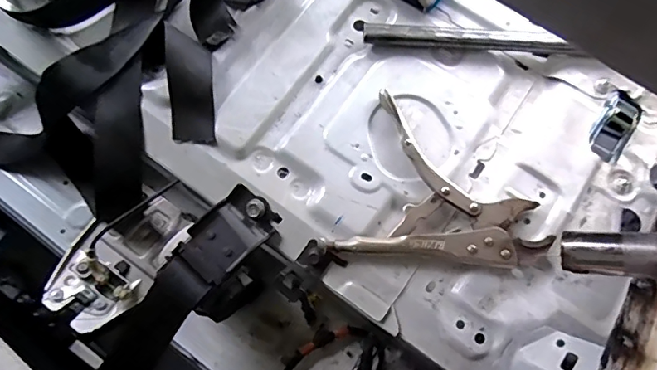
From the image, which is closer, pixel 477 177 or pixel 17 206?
pixel 477 177

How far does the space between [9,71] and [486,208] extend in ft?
2.116

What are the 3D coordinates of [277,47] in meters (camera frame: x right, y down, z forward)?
(-0.057, -0.152, 0.531)

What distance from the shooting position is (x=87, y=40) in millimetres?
553

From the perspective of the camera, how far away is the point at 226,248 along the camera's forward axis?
0.464 meters

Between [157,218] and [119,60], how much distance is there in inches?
7.43

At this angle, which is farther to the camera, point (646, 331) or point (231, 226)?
point (231, 226)

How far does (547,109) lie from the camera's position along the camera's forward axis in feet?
1.658

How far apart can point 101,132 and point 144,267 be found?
0.164 metres

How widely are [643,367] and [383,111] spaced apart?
305 mm

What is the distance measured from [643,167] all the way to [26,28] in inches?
26.83

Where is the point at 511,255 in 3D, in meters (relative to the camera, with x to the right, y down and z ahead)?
(0.168, 0.065, 0.441)

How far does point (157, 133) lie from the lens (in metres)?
0.511

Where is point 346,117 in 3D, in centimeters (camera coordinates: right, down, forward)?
(1.8, -7.0, 49.6)

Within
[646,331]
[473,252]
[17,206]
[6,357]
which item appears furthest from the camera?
[17,206]

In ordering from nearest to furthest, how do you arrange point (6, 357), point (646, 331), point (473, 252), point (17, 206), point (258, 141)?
point (6, 357) → point (646, 331) → point (473, 252) → point (258, 141) → point (17, 206)

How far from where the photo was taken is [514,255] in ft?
1.449

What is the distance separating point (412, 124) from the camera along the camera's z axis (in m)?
0.497

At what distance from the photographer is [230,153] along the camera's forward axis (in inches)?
19.50

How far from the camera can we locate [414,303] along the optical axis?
454mm

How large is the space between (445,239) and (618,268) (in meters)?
0.203

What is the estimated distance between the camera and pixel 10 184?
1.969 ft

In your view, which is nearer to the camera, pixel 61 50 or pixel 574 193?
pixel 574 193
